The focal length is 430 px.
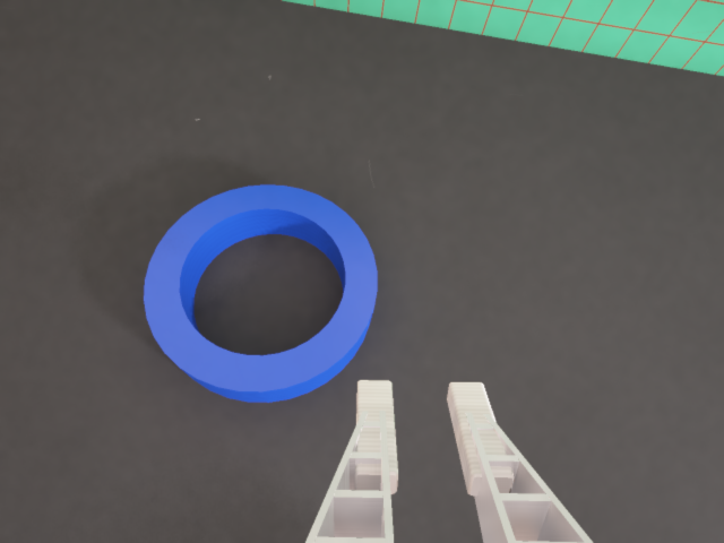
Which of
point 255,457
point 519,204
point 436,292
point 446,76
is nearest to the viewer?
point 255,457

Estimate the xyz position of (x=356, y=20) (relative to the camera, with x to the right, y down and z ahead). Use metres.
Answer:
(-0.004, -0.193, 0.331)

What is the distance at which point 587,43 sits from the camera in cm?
39.4

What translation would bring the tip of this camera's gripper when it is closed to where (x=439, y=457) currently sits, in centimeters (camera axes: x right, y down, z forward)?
(1.8, 5.0, 7.1)

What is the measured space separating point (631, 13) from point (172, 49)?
1.225 feet

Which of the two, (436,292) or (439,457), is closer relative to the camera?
(439,457)

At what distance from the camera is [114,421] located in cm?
18.9

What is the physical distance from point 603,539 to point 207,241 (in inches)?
8.83

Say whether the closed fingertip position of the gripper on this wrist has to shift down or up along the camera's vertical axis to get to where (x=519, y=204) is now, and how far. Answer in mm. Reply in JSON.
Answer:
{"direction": "up", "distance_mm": 75}

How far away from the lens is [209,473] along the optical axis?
183 millimetres

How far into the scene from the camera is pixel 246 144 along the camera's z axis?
10.50 inches

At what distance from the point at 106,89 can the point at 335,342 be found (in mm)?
231

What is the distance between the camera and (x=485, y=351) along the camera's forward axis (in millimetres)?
218

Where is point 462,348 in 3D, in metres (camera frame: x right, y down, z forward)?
(0.051, 0.039, 0.217)

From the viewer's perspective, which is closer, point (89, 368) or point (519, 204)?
point (89, 368)

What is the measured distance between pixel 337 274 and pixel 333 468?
0.095 m

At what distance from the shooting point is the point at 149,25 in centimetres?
31.0

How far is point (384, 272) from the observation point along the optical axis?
0.234m

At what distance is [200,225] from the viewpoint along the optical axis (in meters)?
0.210

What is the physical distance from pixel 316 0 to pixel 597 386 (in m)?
0.390

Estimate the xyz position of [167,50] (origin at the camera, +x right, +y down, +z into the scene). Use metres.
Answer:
(-0.135, -0.154, 0.299)

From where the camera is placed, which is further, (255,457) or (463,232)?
(463,232)

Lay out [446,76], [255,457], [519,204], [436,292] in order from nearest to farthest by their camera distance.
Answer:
[255,457], [436,292], [519,204], [446,76]

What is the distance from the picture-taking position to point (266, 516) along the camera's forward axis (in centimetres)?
17.8

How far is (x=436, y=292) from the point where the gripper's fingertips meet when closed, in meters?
0.113

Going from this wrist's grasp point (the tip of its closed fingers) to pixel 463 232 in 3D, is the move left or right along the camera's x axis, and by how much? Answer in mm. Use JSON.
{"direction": "right", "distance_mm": 42}

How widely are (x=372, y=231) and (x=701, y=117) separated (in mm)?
266
